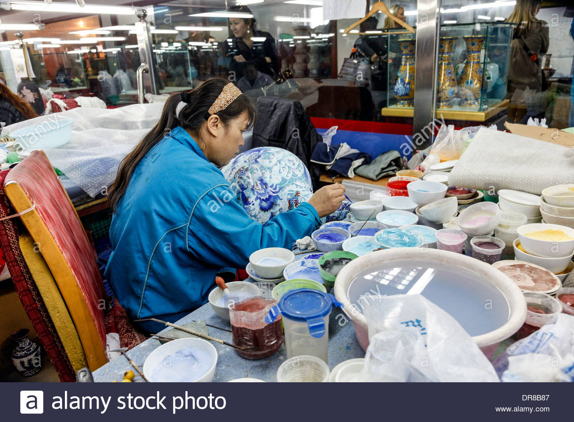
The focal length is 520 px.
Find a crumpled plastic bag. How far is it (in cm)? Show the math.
Pixel: (419, 344)
Opposite edges: (367, 323), (496, 374)
Size in pixels = √((496 − 367)² + (374 − 323)²) = 139 px
Actual size ≈ 19.5 cm
Depth = focal length × actual size ÷ size in pixels = 520 × 19.5 ÷ 139 = 72.9 cm
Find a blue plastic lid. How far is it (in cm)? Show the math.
Pixel: (304, 308)
Opposite edges: (269, 309), (341, 307)
Size in pixels = √((341 − 269)² + (309 − 307)²) = 72 px
Actual size ≈ 11.8 cm
Depth = focal length × actual size ÷ size in pixels = 520 × 11.8 ÷ 72 = 85.2 cm
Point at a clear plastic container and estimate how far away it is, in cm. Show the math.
Pixel: (255, 324)
Opposite edges: (254, 283), (256, 358)
Size in pixels = √((256 − 254)² + (358 − 283)²) = 75 px
Actual size ≈ 13.2 cm
Depth = focal length × actual size ÷ size in pixels = 520 × 13.2 ÷ 75 = 91.5 cm
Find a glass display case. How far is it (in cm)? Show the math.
Pixel: (455, 71)
Opposite edges: (388, 86), (508, 59)
Size in pixels = √((508 − 388)² + (86 − 59)²) = 123 px
Actual size ≈ 55.8 cm
Depth = focal length × actual size ÷ size in pixels = 520 × 55.8 ÷ 123 = 235.9 cm
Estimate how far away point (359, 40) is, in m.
2.86
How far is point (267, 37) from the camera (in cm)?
329.7
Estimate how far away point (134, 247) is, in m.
1.27
